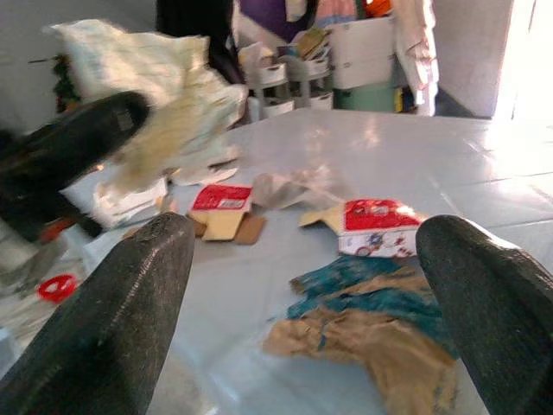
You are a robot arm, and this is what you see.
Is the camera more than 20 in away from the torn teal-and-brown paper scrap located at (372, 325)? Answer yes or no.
no
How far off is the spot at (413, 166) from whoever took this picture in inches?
23.5
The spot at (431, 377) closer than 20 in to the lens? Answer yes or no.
yes
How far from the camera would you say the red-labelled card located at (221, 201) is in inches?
20.0
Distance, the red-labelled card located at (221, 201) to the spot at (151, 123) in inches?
10.5
